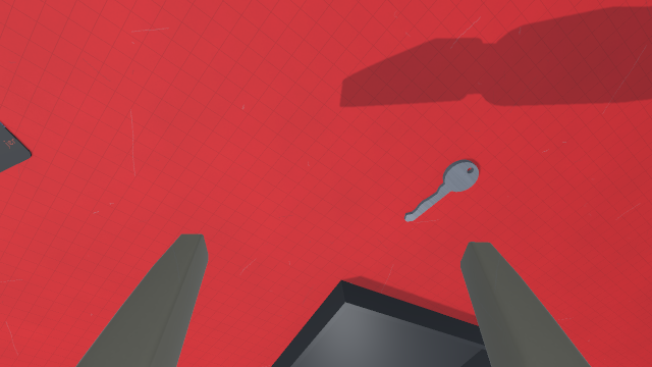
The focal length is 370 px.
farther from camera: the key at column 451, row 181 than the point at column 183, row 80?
Yes

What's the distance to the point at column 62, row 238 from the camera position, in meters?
Approx. 0.21 m

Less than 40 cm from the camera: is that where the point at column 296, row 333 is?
Yes

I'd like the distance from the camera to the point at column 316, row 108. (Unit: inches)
Approx. 7 in

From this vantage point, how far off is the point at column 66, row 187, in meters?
Approx. 0.19 m

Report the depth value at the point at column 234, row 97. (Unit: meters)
Approx. 0.18 m

